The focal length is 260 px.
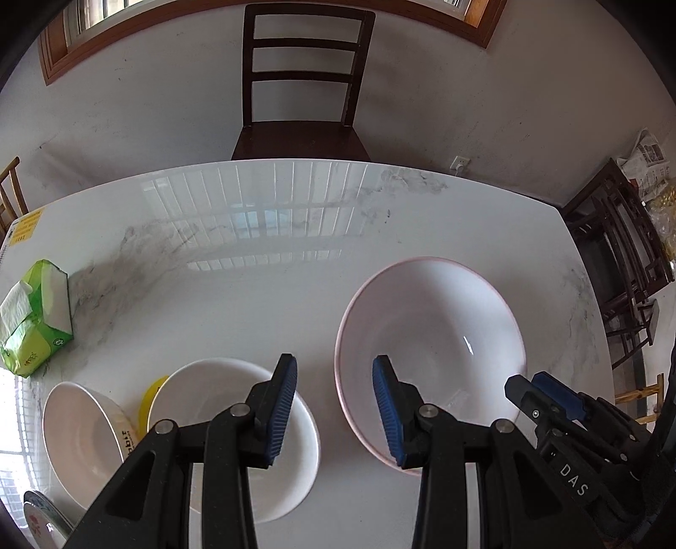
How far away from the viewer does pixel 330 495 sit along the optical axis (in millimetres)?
170

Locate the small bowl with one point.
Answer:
[81, 439]

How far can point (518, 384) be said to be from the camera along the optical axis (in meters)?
0.134

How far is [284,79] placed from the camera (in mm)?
536

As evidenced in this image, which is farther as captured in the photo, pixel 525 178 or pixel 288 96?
pixel 525 178

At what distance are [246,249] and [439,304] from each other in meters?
0.190

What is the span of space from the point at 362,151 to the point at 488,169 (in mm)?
833

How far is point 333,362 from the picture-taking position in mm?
220

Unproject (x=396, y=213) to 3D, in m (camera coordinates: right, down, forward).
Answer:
(0.077, -0.097, 0.303)

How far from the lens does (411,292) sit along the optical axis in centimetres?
17.7

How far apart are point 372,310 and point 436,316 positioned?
0.056 m

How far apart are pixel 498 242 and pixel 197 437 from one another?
39.6 cm

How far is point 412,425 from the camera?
0.071 m

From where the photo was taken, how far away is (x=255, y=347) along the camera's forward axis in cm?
21.5

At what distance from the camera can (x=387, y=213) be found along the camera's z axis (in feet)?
0.984

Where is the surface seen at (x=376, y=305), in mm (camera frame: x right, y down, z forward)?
(28, 9, 167)

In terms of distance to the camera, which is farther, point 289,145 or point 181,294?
point 289,145

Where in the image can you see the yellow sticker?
(25, 227)

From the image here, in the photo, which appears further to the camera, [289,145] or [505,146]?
[505,146]
